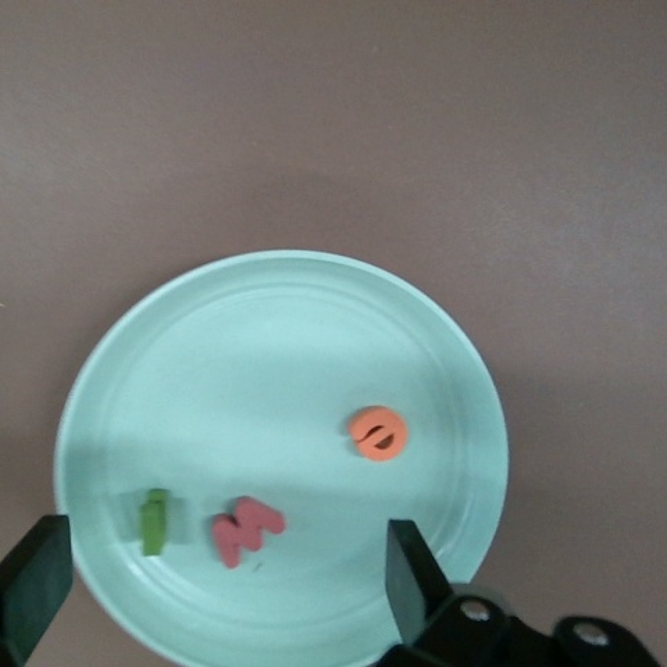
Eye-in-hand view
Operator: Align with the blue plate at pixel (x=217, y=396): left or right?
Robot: Hmm, left.
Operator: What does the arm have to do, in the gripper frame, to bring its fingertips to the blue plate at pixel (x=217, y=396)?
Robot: You'd move 1.2 centimetres to the left, 2.1 centimetres up and 8.9 centimetres forward.
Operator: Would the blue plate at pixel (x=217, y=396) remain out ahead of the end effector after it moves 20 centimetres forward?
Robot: No
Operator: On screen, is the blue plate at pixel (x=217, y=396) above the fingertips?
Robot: Yes.
